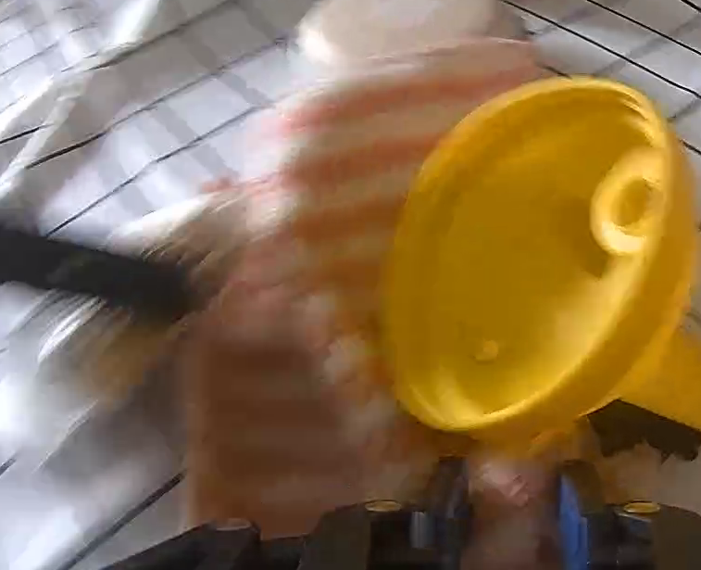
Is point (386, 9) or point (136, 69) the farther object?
point (136, 69)

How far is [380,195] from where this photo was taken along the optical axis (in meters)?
0.194

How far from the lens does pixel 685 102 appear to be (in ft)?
0.950

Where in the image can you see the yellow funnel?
[545,263]

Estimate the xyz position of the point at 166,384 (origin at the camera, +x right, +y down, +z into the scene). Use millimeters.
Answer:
(-63, 32, 227)

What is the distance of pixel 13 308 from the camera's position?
0.875 feet

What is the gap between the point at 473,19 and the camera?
0.277m

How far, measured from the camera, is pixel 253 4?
375 mm

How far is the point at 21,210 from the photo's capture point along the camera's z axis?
0.302 meters

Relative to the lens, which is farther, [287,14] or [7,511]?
[287,14]

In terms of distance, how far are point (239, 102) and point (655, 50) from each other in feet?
0.699

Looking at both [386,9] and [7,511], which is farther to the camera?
[386,9]

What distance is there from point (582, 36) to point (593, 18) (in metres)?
0.023

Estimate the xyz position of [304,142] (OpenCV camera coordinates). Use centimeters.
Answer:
(-1.4, -4.1, 20.0)

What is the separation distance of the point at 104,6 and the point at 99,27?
0.023 metres

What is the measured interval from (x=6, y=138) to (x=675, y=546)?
0.372m

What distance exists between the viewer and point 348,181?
0.196 metres

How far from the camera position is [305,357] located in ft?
0.586
